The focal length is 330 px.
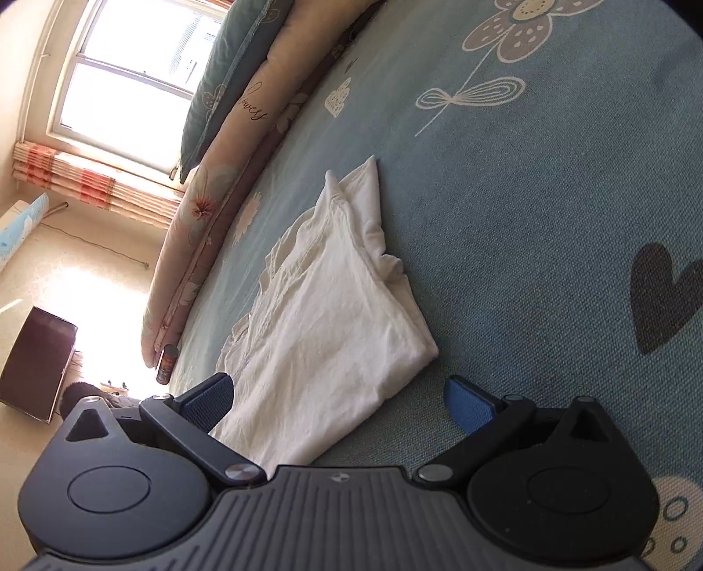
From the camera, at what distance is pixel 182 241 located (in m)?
0.948

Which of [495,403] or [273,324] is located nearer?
[495,403]

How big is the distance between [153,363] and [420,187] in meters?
1.616

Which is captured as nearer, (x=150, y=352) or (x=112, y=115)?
(x=150, y=352)

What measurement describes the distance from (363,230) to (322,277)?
0.218 ft

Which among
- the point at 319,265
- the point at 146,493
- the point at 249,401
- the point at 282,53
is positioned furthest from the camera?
the point at 282,53

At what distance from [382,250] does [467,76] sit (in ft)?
0.545

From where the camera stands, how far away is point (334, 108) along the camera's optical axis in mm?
457

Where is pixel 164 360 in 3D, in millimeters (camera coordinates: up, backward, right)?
(-228, -1131, -683)

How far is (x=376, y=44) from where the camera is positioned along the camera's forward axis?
1.369 ft

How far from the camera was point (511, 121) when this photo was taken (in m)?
0.153

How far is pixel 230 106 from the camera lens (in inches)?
29.83

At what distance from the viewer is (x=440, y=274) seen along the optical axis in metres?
0.173

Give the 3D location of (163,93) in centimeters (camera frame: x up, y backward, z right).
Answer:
(159.5, -185.7, -135.8)

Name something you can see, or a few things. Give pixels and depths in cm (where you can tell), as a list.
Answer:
- pillows [214,94]: 73.3 cm
- dark box [35,365]
- bright window [132,74]
- small can [165,362]: 113.5 cm

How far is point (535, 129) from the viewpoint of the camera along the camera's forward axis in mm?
136

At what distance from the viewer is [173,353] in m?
1.134

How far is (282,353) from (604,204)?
253mm
